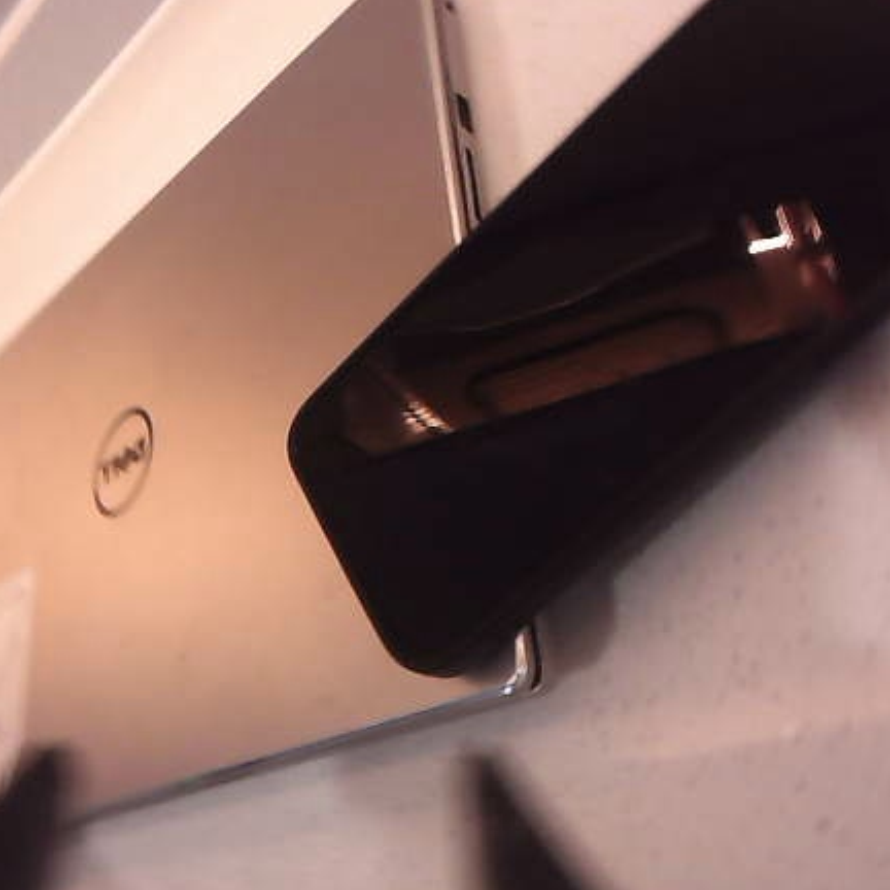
Horizontally in the frame, is the hand to the right or left of the silver-grey Dell laptop @ (200, 639)?

Right

Which way does the phone @ (800, 155) have to go in the picture to reach the silver-grey Dell laptop @ (200, 639)? Up or down?

Down

The phone @ (800, 155) is fixed. To meet it, should the silver-grey Dell laptop @ (200, 639) go farther from the camera or closer to the camera? Reply with one of those two words.

Closer

To get to the phone @ (800, 155), must the silver-grey Dell laptop @ (200, 639) move right or left in the picture?

Right

